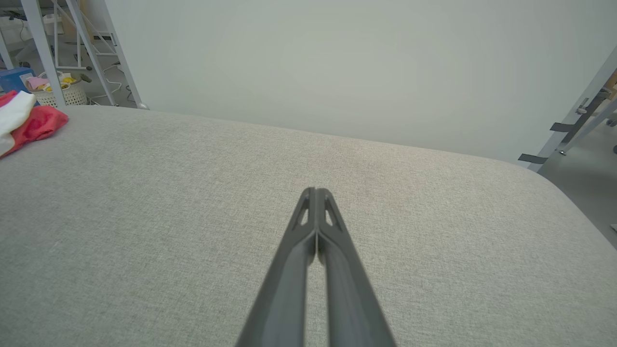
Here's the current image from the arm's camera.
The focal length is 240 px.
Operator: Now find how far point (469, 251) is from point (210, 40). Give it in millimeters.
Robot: Approximately 689mm.
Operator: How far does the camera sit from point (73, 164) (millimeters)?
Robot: Close to 325mm.
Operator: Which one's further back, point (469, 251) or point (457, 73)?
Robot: Point (457, 73) is further.
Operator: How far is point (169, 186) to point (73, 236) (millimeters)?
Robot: It comes to 105mm.
